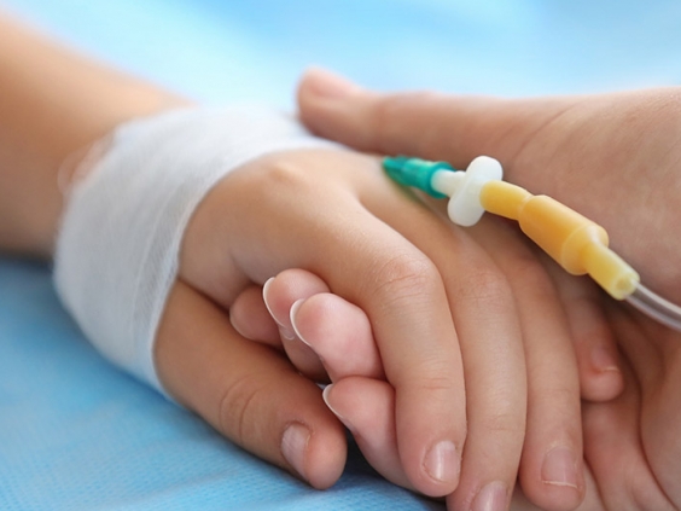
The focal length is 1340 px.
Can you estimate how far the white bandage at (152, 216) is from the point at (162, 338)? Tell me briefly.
Roughly 29 mm.
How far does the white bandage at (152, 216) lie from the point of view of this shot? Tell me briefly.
Depth: 306 mm.
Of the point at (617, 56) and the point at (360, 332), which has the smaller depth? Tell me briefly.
The point at (360, 332), I think.
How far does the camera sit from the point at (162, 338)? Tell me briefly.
Looks like 298 mm.
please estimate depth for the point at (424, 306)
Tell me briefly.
258 mm or so.
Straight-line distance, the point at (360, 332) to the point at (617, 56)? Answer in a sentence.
I'd say 221 mm.
